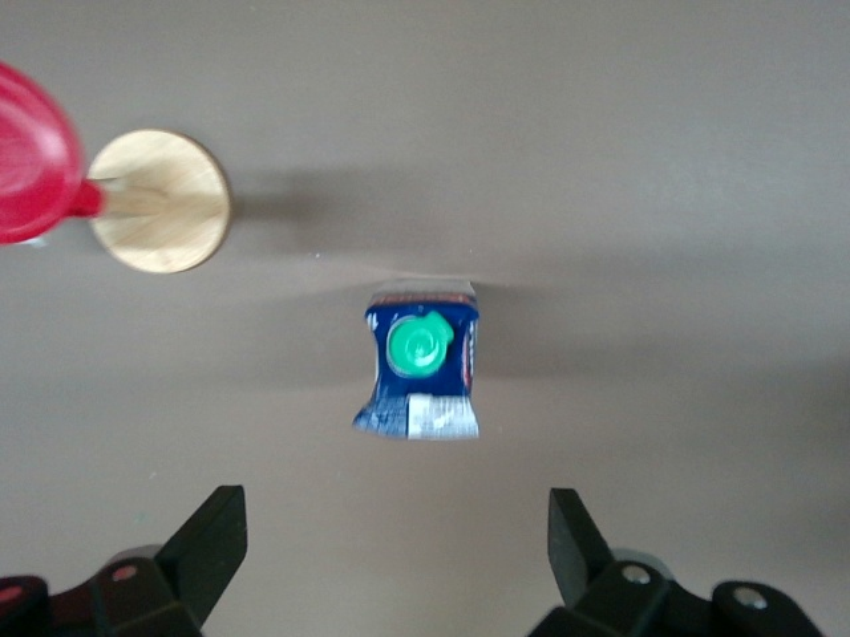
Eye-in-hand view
### Please find the distance between the milk at (423, 373) and the gripper's fingertips. Answer in inches. Reply in plain English.
Distance is 4.8 inches.

### I need the offset from my fingertips to the tree at (164, 202) along my own left/right, up/down and forward/back axes. Answer in inches. Reply in plain English.
Head 8.8 inches left, 5.7 inches up and 11.8 inches forward.

### The red cup at (27, 151) sideways from the fingers: how far in inches? Reply in plain English.
5.6 inches left.

### What advance is still needed to bring the fingertips level with the red cup at (27, 151) in inches? Reply in plain English.
The red cup at (27, 151) is 1.5 inches ahead.

